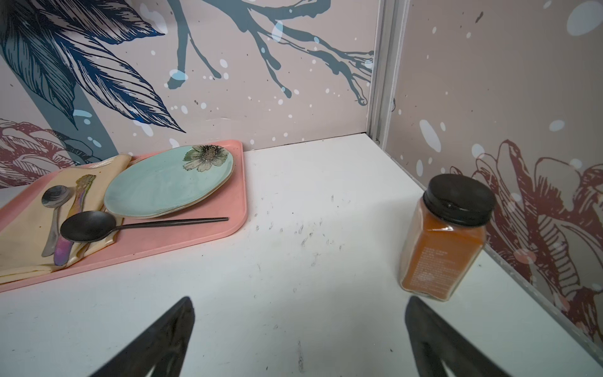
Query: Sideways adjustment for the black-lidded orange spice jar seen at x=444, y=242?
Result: It comes to 108 mm to the right.
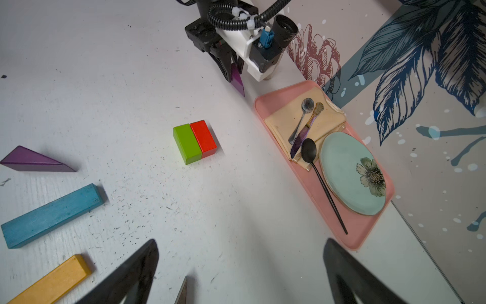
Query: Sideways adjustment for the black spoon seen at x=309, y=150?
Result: It comes to 158 mm to the right.
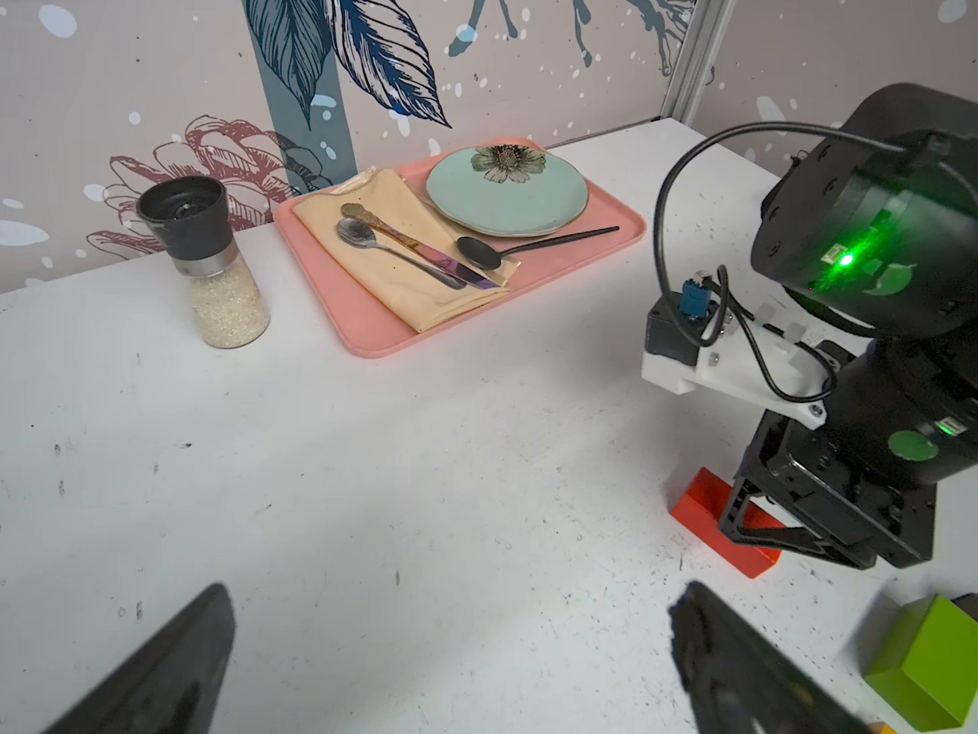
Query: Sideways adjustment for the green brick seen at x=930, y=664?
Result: It comes to 258 mm to the right.
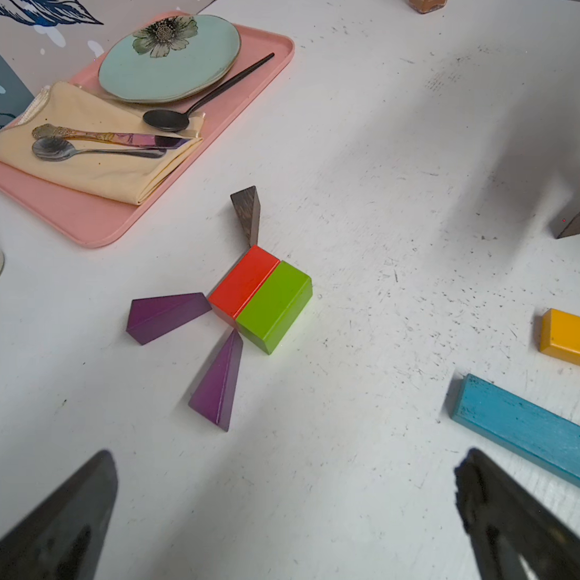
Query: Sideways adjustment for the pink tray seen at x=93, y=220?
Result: It comes to 202 mm to the left.
